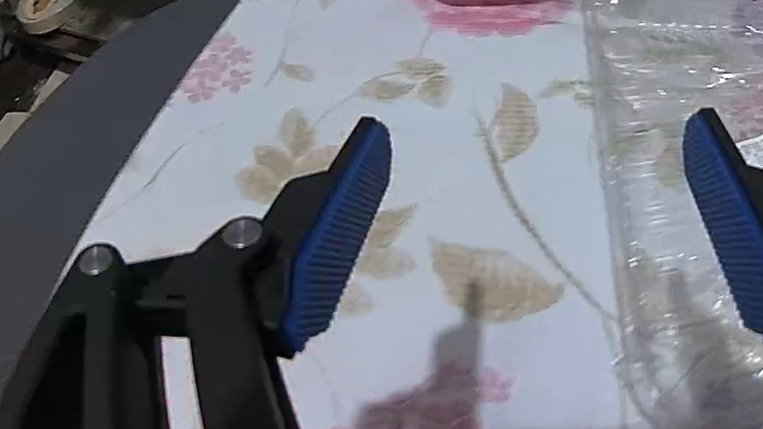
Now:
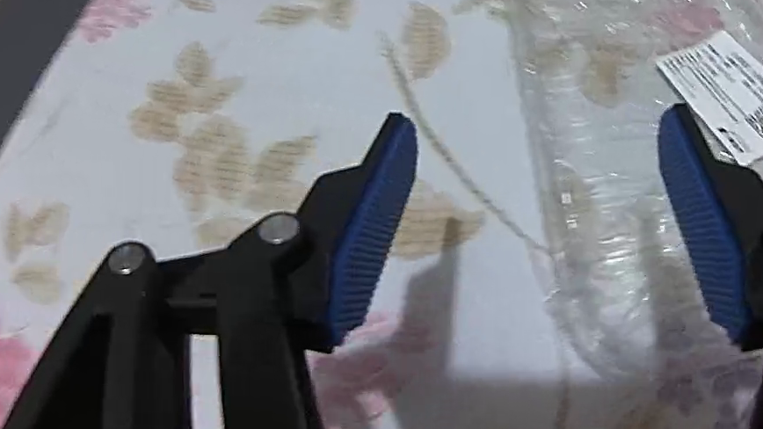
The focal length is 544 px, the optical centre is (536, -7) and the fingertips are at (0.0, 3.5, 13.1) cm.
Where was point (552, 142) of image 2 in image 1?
[628, 224]
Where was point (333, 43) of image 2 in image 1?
[429, 120]
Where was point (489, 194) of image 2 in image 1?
[570, 268]
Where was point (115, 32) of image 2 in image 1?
[217, 94]
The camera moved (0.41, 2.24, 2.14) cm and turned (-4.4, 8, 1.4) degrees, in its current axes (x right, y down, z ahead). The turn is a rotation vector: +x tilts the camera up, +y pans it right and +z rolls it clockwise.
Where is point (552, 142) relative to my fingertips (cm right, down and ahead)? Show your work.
Same point in image 1: (628, 224)
Lens distortion: too large to triangulate
Depth: about 19.4 cm
Right of the camera: about 0.6 cm
Down from the camera: about 5.5 cm
Offset = (right, down, depth) - fingertips = (0.6, 5.5, 19.4) - (0.0, 3.5, 13.1) = (0.6, 2.0, 6.3) cm
Between the fingers? no
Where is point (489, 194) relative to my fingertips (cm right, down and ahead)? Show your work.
Same point in image 1: (570, 268)
Lens distortion: too large to triangulate
Depth: about 17.7 cm
Right of the camera: about -1.6 cm
Down from the camera: about 6.9 cm
Offset = (right, down, depth) - fingertips = (-1.6, 6.9, 17.7) - (0.0, 3.5, 13.1) = (-1.6, 3.4, 4.6) cm
Between the fingers? no
